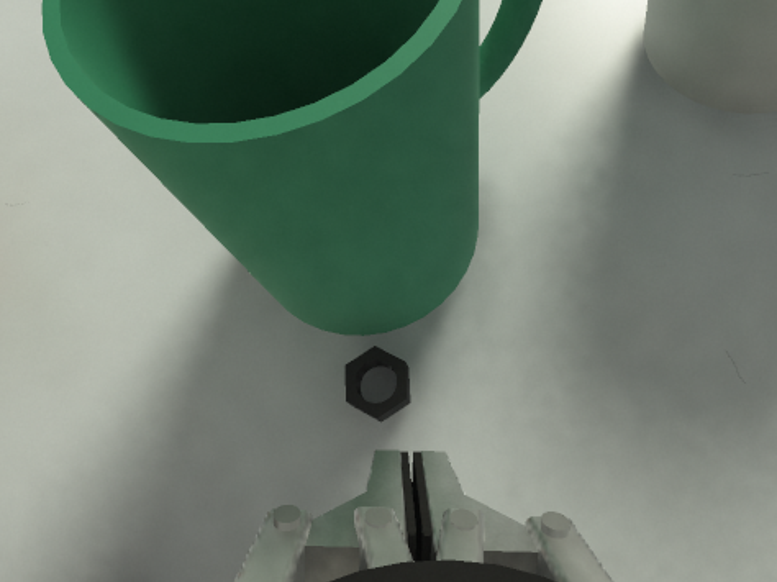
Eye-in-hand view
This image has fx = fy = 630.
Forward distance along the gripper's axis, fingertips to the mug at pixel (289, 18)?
I'd say 1.8 inches.
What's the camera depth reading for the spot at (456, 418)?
I'd estimate 6.4 inches.
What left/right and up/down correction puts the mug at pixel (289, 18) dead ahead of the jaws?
Move the gripper 1.1 inches left and 3.7 inches up.
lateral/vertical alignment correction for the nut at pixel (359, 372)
Roughly 0.4 inches left and 0.2 inches up.
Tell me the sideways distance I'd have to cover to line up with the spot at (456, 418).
Approximately 0.6 inches right.
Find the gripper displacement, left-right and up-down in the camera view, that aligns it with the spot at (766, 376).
3.5 inches right and 0.3 inches up to line up with the spot at (766, 376).
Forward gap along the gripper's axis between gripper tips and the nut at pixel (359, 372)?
Looks like 1.6 inches.
